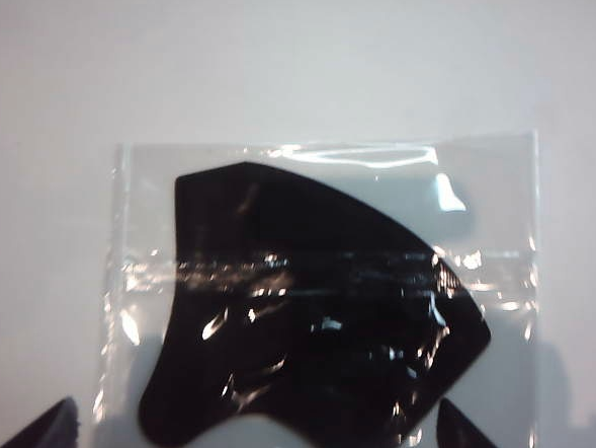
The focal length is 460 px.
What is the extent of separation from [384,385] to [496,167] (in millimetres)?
93

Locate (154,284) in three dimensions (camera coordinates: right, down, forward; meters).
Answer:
(-0.057, 0.024, 0.182)

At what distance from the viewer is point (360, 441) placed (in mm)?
169

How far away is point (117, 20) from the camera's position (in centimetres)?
19.6

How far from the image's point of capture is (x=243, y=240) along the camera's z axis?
18.0 centimetres

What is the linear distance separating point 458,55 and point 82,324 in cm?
18.3

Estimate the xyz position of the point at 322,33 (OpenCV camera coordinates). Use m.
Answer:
(0.010, -0.077, 0.189)

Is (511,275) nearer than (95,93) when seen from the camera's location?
Yes

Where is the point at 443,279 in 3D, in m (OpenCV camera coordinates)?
(0.055, 0.021, 0.173)

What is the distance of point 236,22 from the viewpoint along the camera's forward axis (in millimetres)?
193

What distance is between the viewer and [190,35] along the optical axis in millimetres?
193

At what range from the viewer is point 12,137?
0.635 ft

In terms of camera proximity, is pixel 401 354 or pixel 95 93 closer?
pixel 401 354

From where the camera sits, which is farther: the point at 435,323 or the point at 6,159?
the point at 6,159

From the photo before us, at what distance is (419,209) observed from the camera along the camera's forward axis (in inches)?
7.01

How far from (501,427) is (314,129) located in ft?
0.431

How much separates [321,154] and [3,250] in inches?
5.30

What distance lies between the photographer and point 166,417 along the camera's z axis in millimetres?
175

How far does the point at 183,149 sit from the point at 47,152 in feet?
0.188

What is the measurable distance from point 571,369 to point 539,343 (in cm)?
1.4

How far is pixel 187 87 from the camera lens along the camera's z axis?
191 mm
